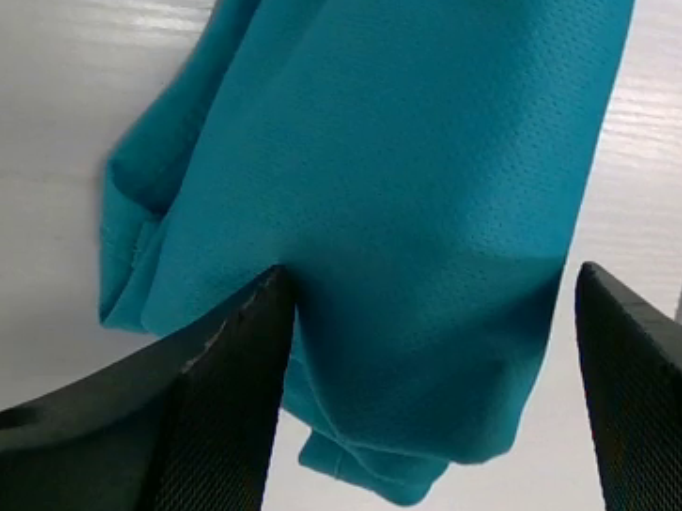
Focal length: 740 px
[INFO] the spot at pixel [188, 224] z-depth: 163mm
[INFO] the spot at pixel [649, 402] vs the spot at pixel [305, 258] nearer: The spot at pixel [649, 402]
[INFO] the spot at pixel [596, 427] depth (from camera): 135mm
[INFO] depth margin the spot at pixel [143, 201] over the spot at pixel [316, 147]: 44mm
